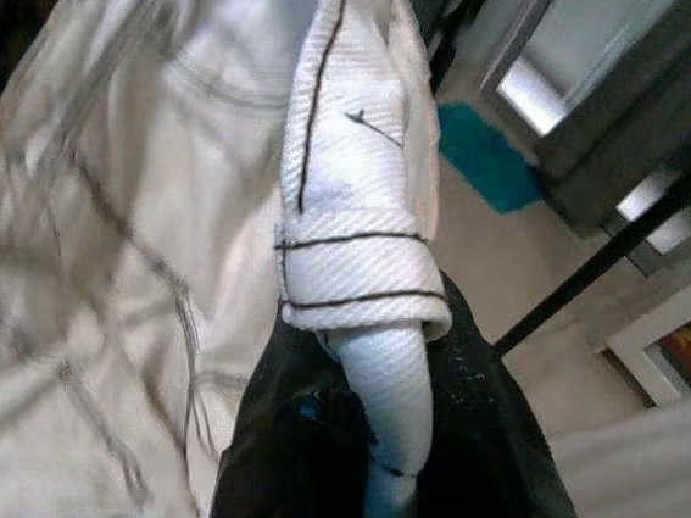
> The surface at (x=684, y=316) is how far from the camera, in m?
1.045 m.
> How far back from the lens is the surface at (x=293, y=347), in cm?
6.7 cm.
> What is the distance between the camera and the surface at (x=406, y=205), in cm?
6.4 cm.
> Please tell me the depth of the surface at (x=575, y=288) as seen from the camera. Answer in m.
0.667 m.
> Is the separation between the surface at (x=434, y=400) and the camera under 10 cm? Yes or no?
Yes.
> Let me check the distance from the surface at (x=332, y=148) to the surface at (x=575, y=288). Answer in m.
0.681 m.
